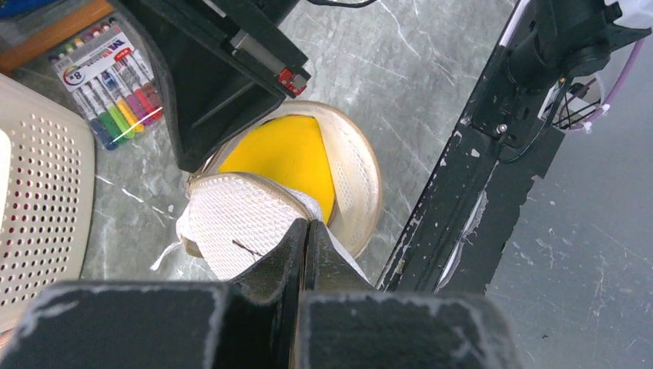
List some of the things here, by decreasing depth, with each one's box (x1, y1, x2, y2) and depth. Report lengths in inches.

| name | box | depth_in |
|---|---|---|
| marker pen set | [49, 17, 162, 150] | 15.5 |
| yellow object | [117, 100, 144, 132] | 15.3 |
| white plastic basket | [0, 75, 95, 332] | 12.4 |

